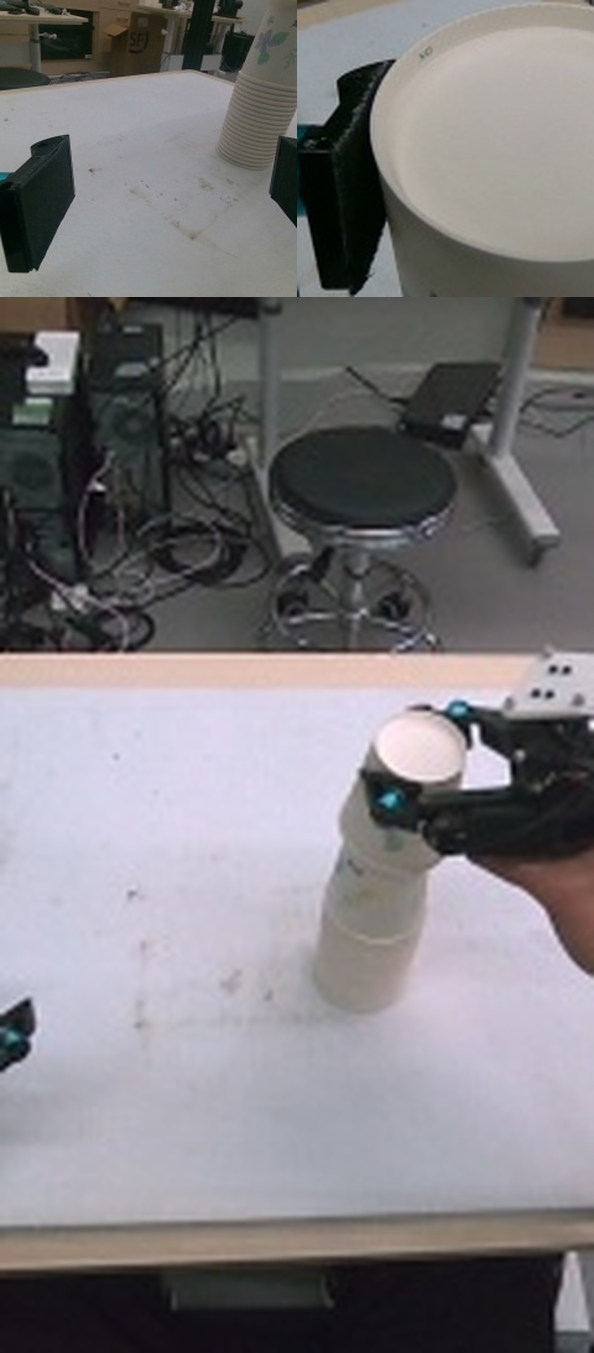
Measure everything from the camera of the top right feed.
camera to the upturned top cup at pixel [550, 189] distance pls
I need it in cm. Just the number. -> 7.6
Please report the distance between the lens and point [355, 231]. I need it in cm. Just the number. -> 8.6
I'm checking: point [526, 278] further than 9 cm from the camera? -> No.
Depth to point [539, 233], please. I need it in cm. Just the number. -> 7.2
Report the depth value at point [559, 142]. I need it in cm. Just the number. -> 8.0
